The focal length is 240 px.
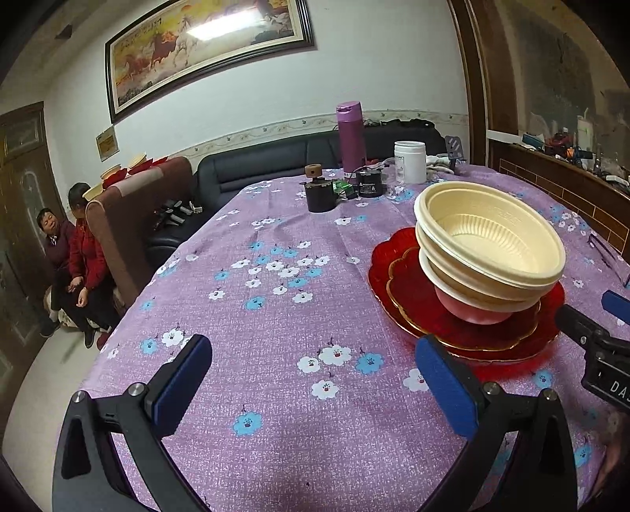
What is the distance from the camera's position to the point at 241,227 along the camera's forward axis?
452mm

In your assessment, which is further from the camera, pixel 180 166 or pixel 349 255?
pixel 180 166

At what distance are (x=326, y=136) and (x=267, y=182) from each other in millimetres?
962

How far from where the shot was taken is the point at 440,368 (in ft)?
0.260

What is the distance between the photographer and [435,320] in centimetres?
20.3

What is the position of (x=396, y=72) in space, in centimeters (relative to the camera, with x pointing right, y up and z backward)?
(61.9, 144.9, -131.0)

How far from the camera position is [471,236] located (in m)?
0.212

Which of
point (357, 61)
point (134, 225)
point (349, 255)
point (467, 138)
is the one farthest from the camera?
point (467, 138)

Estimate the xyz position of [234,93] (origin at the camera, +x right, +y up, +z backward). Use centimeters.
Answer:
(-59.6, 128.9, -141.3)

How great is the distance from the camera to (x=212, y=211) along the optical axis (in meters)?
1.521

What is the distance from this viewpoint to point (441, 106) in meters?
1.419

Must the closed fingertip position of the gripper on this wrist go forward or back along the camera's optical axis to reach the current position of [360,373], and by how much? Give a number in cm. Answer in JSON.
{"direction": "forward", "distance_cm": 4.4}

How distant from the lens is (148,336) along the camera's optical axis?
0.223m

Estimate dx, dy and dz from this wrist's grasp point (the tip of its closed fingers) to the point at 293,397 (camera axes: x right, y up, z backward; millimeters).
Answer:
(-15, -65, -33)

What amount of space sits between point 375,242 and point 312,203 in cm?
18.0

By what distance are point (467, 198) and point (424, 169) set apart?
1.315ft

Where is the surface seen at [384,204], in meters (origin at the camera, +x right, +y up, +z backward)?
(0.137, 0.117, -0.446)

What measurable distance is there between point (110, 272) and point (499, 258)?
1.650 meters

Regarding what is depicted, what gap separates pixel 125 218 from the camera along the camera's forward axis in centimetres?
99.9

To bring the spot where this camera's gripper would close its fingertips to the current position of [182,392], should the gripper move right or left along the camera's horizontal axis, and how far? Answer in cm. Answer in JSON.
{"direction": "left", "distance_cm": 4.9}

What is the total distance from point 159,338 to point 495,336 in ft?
1.132

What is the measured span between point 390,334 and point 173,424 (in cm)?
18.6

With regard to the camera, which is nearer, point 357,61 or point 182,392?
point 182,392

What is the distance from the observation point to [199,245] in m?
0.393

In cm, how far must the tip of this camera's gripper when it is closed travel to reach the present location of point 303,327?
10.0

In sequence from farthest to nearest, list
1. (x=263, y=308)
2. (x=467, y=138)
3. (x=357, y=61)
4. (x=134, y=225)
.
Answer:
(x=467, y=138) > (x=357, y=61) > (x=134, y=225) > (x=263, y=308)

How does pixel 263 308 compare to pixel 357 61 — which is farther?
pixel 357 61
